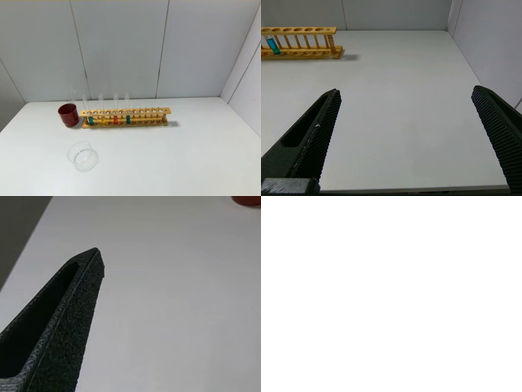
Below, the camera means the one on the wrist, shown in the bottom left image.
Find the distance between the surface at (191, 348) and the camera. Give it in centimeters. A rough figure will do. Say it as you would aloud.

Thirty-eight centimetres

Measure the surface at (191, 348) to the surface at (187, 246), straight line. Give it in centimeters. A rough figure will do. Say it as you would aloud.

Sixteen centimetres

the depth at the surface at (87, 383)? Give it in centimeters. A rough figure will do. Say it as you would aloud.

Thirty-nine centimetres

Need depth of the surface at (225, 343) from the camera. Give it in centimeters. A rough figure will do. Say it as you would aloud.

Thirty-seven centimetres

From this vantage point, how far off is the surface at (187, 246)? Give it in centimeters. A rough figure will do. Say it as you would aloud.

Forty-nine centimetres

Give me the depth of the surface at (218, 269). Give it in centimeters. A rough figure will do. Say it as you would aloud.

Forty-five centimetres

